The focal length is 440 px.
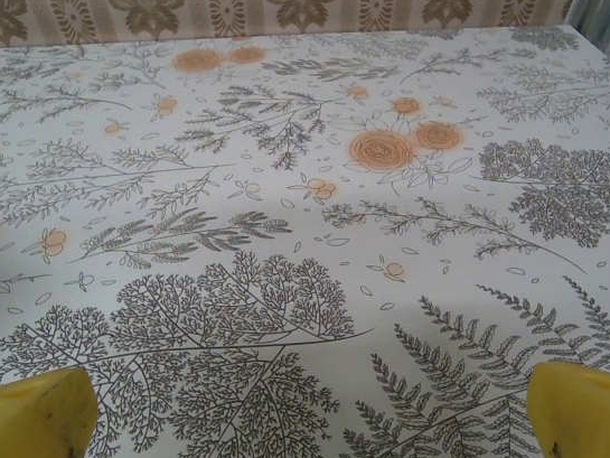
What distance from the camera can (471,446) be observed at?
0.522 feet

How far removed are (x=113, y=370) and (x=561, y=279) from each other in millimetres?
206

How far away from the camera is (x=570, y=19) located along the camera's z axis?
416 millimetres

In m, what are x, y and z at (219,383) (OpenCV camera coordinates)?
(-0.034, 0.062, 0.176)

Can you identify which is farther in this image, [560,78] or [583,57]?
[583,57]

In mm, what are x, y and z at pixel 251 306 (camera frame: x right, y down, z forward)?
(-24, 35, 200)

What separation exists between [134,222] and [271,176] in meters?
0.081

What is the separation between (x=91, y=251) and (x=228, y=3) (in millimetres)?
282

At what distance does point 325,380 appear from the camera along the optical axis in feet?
0.579

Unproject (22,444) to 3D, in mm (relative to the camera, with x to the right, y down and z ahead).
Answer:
(-47, 36, 73)

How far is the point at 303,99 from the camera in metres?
0.315

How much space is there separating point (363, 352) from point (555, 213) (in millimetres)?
139

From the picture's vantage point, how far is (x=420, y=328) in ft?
0.627

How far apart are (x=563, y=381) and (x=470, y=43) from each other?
1.187 feet

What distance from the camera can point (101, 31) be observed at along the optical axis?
404mm

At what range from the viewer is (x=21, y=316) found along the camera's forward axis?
0.645ft

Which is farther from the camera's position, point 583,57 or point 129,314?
point 583,57

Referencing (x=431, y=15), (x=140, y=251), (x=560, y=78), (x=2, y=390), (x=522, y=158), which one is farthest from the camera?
(x=431, y=15)

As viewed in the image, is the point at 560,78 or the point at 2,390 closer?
the point at 2,390

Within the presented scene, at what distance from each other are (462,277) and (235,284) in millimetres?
109

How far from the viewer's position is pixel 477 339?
0.188 metres

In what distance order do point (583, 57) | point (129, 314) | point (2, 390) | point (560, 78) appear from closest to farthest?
1. point (2, 390)
2. point (129, 314)
3. point (560, 78)
4. point (583, 57)

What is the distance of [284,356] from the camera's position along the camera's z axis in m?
0.183
